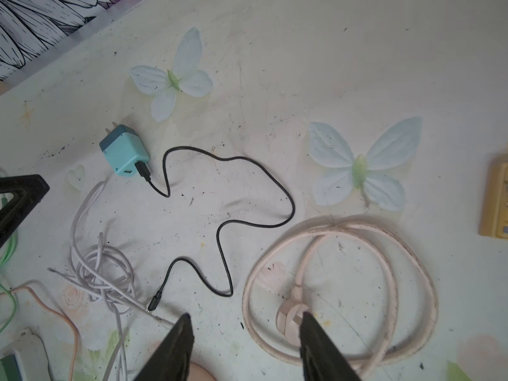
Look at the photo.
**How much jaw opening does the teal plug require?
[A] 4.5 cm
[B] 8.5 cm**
A

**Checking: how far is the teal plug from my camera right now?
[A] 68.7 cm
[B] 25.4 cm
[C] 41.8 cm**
B

